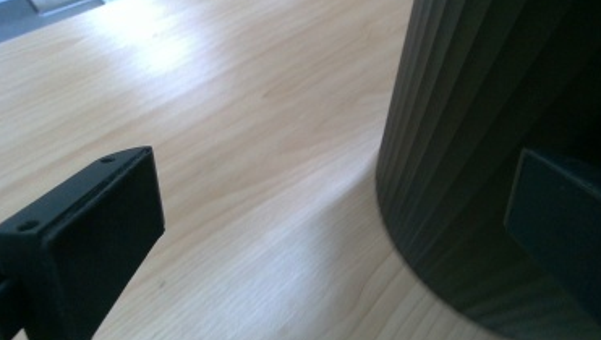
Compare the point at (328, 193) with the point at (188, 119): which one is closer to the camera?
Answer:
Going with the point at (328, 193).
How far would I have to move to get from the point at (328, 193) to the point at (396, 235) in a straight line?
Answer:
About 5.6 cm.
how about the point at (405, 292), is it farther than 11 cm from the camera
(Y/N)
Answer:
Y
Give the depth of the point at (253, 303) relative to the camera.
Answer:
Roughly 20.6 cm from the viewpoint.
